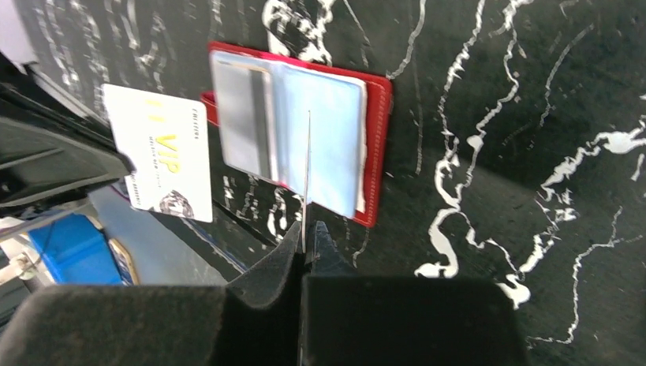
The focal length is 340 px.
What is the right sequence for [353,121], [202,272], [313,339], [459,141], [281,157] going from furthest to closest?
[202,272] → [281,157] → [353,121] → [459,141] → [313,339]

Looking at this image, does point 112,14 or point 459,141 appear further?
point 112,14

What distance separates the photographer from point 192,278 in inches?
21.65

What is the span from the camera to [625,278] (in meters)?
0.15

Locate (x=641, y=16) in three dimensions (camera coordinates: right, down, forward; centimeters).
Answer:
(11.1, -5.8, 11.8)

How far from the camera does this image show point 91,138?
194 millimetres

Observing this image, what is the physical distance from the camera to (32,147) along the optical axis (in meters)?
0.19

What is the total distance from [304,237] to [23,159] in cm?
17.8

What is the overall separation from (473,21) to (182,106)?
146 millimetres

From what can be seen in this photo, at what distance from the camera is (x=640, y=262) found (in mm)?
148

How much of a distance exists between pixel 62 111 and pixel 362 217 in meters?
0.19

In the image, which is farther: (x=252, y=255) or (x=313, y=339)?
(x=252, y=255)

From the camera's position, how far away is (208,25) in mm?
265

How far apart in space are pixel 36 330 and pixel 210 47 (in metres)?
0.28

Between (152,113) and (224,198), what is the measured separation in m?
0.19

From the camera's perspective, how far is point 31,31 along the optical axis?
538mm

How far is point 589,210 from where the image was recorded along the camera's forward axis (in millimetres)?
152

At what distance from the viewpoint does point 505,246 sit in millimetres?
185

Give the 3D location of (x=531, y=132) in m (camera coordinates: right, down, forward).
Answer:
(0.095, -0.023, 0.154)

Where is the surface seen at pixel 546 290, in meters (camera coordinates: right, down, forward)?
(0.120, 0.058, 0.180)

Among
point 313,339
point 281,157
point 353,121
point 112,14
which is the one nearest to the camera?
point 313,339

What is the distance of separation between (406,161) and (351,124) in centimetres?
4.0

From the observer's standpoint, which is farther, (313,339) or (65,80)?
(65,80)
